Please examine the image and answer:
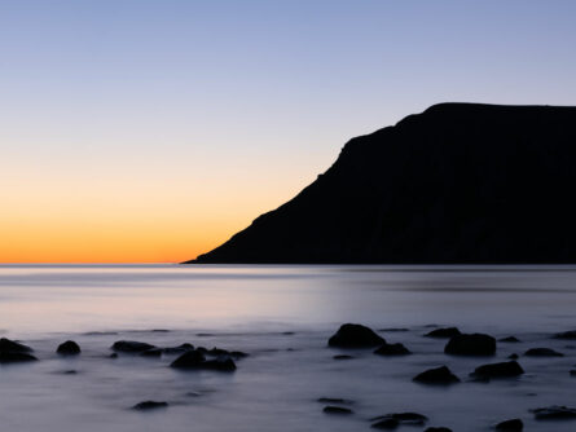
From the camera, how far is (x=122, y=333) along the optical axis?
3293 cm

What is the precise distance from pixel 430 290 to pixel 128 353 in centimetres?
4822

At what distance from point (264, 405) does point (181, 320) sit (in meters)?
24.4

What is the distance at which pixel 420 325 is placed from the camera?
36.1 meters

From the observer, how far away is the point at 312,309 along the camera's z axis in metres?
47.8

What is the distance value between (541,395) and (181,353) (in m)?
9.19

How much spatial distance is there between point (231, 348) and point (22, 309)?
78.1 ft

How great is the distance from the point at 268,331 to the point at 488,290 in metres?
39.6

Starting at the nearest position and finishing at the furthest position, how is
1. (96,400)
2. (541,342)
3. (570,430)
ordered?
1. (570,430)
2. (96,400)
3. (541,342)

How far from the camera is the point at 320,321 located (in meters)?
39.3

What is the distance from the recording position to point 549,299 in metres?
57.8

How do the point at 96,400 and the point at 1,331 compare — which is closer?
the point at 96,400

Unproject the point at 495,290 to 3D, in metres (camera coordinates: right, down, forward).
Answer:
(13.90, 5.00, 70.89)

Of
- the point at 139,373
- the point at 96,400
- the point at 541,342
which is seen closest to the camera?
the point at 96,400

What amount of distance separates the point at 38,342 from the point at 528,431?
18.8m

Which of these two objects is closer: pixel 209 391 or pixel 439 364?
pixel 209 391

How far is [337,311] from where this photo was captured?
153 feet

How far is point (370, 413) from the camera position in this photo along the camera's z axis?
15441 millimetres

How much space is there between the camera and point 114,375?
801 inches

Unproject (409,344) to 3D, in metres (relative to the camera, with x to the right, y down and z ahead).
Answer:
(3.19, 3.38, 27.70)

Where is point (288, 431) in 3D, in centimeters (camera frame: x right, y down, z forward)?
(0, 296, 1444)

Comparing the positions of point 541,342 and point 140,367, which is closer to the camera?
point 140,367

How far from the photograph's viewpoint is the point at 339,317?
41.6 meters
